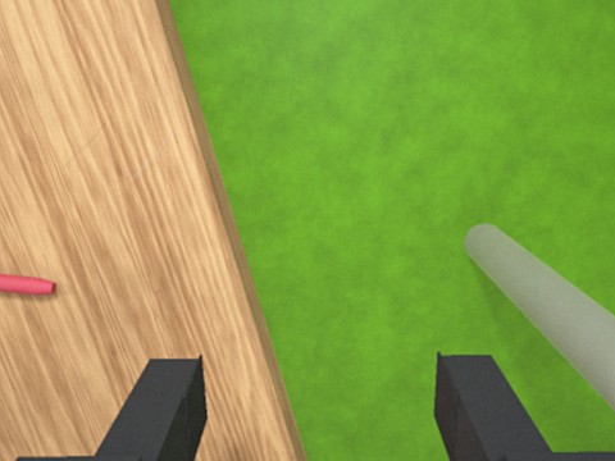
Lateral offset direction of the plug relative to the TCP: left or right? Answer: left
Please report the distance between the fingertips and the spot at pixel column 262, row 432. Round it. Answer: roughly 13 cm
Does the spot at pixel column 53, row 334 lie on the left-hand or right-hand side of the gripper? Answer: left
